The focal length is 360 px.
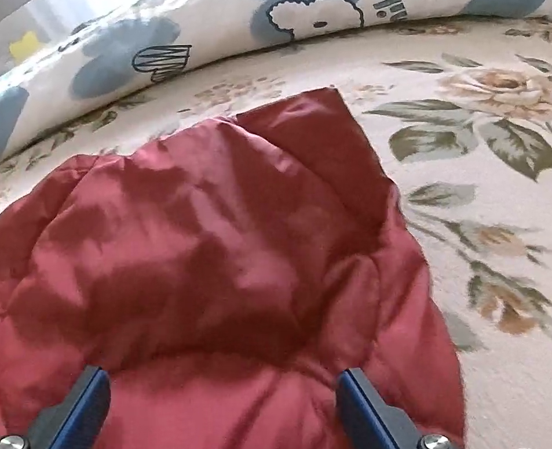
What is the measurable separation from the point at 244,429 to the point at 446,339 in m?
0.087

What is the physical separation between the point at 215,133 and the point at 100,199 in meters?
0.067

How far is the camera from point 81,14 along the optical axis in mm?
1057

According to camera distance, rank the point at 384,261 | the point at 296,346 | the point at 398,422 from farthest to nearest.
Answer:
the point at 384,261 > the point at 296,346 > the point at 398,422

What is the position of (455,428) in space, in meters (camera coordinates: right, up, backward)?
(0.069, -0.070, -0.103)

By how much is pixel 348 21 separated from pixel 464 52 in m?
0.200

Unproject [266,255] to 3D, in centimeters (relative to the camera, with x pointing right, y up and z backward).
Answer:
(-0.4, -1.2, -14.2)

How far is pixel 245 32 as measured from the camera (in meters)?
0.532

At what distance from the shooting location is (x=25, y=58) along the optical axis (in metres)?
1.114

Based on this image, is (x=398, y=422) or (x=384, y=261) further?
(x=384, y=261)

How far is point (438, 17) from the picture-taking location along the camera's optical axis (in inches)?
21.07

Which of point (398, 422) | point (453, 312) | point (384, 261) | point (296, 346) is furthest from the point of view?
point (453, 312)

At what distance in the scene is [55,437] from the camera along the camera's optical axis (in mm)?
63

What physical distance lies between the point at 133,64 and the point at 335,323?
0.577 m

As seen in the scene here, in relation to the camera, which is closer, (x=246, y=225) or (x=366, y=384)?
(x=366, y=384)

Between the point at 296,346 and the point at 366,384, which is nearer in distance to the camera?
the point at 366,384

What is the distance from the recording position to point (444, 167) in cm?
28.4

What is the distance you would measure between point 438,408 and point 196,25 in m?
0.612

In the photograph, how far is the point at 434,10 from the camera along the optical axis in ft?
1.682

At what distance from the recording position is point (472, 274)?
21.2 cm

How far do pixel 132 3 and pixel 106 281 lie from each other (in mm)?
708

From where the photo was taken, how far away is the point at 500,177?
26.3 centimetres

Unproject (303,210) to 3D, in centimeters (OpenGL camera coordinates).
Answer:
(1.2, 0.6, -15.7)
